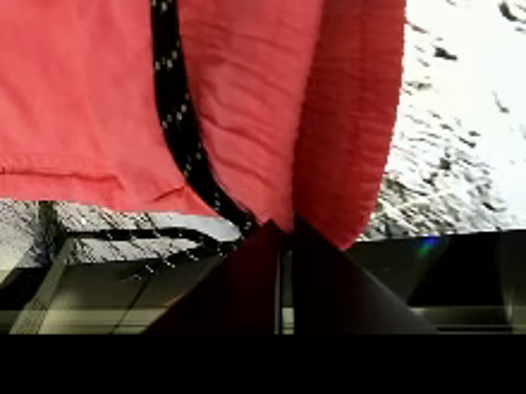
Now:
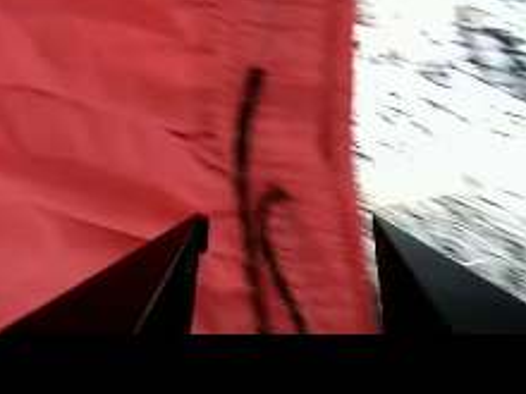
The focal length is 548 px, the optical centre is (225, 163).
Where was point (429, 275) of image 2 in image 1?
on the gripper
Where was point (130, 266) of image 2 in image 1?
on the gripper
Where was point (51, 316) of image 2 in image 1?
on the gripper
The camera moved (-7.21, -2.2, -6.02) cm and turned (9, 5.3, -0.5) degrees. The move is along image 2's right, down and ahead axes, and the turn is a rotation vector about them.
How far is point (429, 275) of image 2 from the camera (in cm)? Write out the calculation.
Match in image 1: it moves with the camera, so can't triangulate
Depth by eye ≈ 12.2 cm
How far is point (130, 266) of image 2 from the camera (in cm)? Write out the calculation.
Match in image 1: it moves with the camera, so can't triangulate
Depth by eye ≈ 12.8 cm
